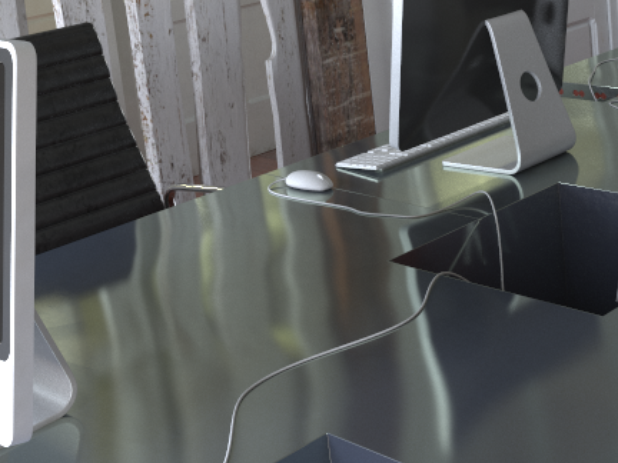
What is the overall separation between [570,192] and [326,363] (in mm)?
742

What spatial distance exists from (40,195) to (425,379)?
48.8 inches

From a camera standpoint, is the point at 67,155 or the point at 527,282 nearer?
the point at 527,282

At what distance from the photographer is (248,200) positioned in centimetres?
234

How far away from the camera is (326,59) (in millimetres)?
3495

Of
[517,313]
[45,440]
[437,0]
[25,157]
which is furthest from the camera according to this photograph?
[437,0]

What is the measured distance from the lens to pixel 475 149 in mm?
2441

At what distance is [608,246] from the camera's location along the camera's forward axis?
2175mm

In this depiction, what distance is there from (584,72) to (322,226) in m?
1.12

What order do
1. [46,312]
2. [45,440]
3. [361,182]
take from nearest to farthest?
[45,440] < [46,312] < [361,182]

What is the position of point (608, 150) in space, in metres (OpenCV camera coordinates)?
(0.56, -0.15, 2.36)

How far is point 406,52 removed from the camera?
2.18 m

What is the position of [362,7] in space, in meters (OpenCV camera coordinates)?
(0.15, -0.63, 3.55)

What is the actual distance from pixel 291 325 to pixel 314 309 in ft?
0.18

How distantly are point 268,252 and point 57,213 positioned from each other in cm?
69

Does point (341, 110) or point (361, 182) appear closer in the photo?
point (361, 182)

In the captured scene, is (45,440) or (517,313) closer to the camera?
(45,440)

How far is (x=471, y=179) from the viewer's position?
229 cm

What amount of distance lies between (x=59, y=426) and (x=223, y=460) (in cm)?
24

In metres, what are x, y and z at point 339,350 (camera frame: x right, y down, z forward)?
(0.04, 0.15, 1.68)

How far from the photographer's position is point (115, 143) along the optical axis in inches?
106

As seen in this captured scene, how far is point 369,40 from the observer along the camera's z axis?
11.8 feet

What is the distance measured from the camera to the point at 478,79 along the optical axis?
91.0 inches
